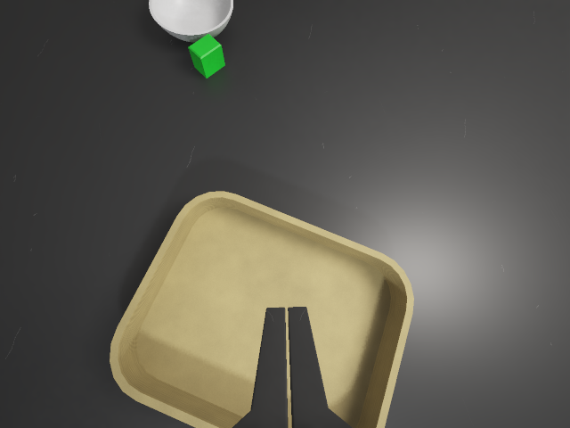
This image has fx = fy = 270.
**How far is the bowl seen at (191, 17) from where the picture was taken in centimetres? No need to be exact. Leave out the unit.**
33

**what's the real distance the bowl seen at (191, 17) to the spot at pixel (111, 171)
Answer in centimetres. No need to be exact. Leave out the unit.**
22

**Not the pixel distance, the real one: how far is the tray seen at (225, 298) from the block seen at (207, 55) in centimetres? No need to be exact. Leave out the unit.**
25

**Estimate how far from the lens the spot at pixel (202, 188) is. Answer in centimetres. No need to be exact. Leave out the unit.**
28

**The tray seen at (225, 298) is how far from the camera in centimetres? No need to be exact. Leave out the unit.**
25

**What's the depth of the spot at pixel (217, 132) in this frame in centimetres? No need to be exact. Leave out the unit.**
30

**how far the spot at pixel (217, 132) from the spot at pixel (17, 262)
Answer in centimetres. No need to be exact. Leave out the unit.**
22

